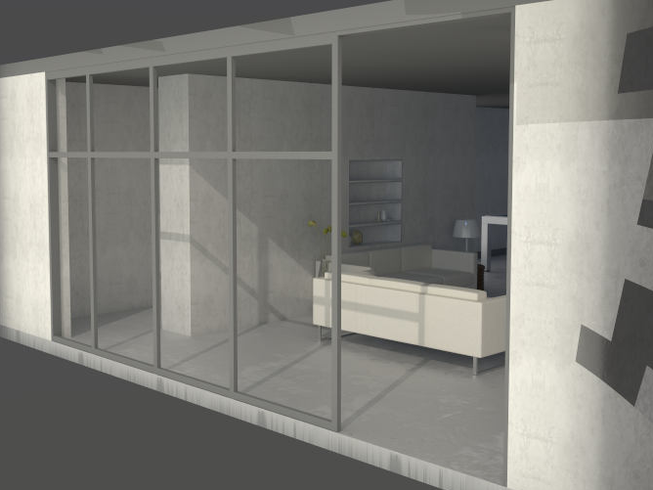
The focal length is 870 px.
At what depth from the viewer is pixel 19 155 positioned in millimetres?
8314

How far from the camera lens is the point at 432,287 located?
7.22 m

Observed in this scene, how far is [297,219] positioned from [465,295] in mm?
2734

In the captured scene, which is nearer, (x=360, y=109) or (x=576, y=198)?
(x=576, y=198)

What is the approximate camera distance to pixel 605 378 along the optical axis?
4193mm

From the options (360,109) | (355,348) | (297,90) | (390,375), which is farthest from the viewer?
(360,109)

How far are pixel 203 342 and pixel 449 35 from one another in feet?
12.8

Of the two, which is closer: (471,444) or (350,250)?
(471,444)

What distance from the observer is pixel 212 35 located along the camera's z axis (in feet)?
20.0

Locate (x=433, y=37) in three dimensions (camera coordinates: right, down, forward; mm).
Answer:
(690, -1338, 5577)

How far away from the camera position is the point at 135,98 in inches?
376

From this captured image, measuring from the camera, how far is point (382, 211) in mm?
10362

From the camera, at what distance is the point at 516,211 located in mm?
4462

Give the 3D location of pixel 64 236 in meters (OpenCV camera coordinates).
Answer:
(-2.48, -0.08, 8.11)

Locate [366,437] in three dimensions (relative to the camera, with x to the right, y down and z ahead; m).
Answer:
(0.24, 1.19, 5.42)

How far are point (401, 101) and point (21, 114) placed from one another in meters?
4.36

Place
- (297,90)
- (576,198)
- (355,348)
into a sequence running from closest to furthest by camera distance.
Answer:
(576,198) < (355,348) < (297,90)

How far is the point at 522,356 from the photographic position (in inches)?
177

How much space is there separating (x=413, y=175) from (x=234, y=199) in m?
4.80

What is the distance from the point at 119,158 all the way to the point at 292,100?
2056 mm

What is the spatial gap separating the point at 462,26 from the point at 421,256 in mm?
5494

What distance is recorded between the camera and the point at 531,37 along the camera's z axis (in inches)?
170

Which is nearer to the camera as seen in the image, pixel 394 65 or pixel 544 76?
pixel 544 76
